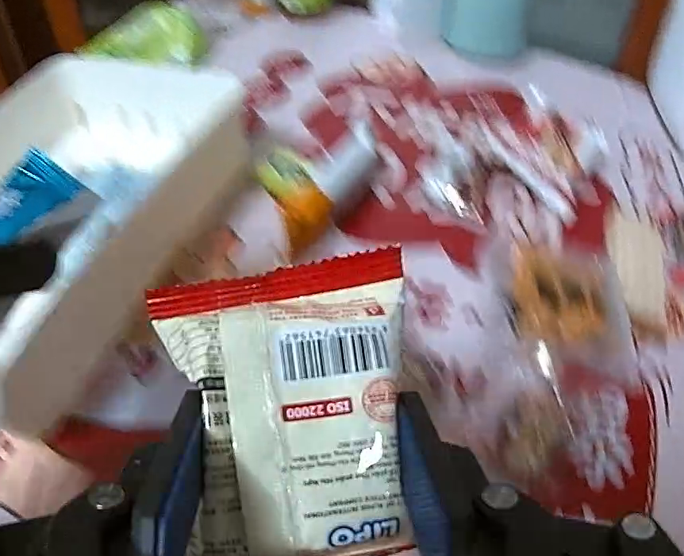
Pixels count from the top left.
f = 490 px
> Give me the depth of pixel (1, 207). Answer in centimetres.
roughly 15.0 centimetres
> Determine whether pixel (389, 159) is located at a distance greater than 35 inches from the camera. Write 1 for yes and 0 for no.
0
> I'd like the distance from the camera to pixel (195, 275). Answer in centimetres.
roughly 35.7 centimetres
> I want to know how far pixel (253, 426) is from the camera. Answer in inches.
roughly 4.2 inches
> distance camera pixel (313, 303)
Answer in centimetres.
roughly 12.1 centimetres
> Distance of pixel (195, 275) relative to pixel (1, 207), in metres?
roughly 0.209 metres
